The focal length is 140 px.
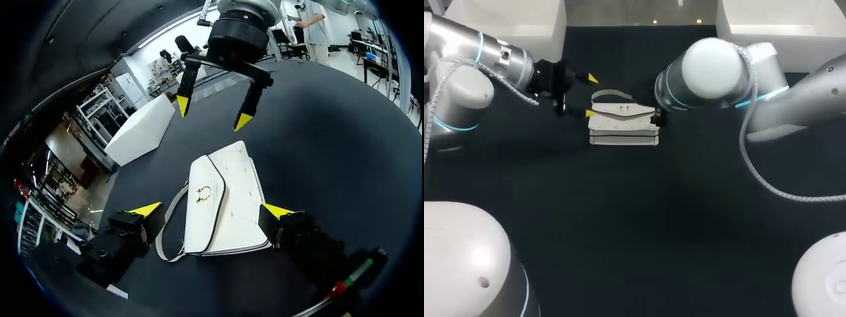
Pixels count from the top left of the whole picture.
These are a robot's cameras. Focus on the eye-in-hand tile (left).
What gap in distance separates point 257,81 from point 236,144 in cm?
13.7

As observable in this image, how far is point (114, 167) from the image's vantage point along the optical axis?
3052 mm

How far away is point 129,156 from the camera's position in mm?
619

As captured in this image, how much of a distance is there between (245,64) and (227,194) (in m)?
0.21

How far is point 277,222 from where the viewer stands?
76 millimetres

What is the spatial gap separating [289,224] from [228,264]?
18.3cm

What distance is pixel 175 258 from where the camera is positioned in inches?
8.67

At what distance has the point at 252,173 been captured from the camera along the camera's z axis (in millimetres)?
222

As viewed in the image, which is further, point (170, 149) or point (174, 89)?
point (174, 89)

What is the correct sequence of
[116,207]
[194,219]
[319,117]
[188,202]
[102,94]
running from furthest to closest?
1. [102,94]
2. [116,207]
3. [319,117]
4. [188,202]
5. [194,219]

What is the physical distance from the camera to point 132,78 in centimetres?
421.8

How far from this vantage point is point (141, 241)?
0.06 meters

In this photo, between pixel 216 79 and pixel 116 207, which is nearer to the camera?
pixel 116 207

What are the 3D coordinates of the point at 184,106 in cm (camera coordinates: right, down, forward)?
(-4.4, -8.6, 22.0)

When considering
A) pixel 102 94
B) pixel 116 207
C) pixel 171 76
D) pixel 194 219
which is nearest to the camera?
pixel 194 219

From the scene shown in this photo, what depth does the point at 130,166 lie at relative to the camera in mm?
614

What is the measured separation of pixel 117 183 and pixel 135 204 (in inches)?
10.82

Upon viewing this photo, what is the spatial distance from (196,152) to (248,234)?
31.5 cm

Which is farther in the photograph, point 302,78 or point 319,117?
point 302,78

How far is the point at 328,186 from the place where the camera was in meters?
0.18

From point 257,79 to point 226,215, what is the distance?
8.40 inches

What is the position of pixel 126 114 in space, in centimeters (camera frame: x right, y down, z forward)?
(-255.5, -130.9, 357.0)

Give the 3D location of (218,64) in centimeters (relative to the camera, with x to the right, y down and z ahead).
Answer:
(1.1, -14.3, 18.2)
